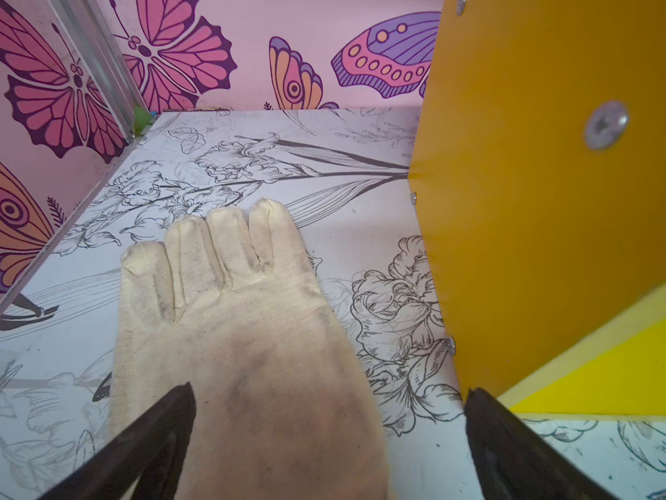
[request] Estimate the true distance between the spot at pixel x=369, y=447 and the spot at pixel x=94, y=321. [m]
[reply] 0.197 m.
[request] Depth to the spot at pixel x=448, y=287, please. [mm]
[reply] 180 mm.
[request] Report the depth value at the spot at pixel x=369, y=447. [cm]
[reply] 13.8 cm.
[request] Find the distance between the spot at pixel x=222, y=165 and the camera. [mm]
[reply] 303 mm.
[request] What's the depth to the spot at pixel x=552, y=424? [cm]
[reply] 15.4 cm.
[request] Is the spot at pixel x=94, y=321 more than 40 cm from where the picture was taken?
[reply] No.
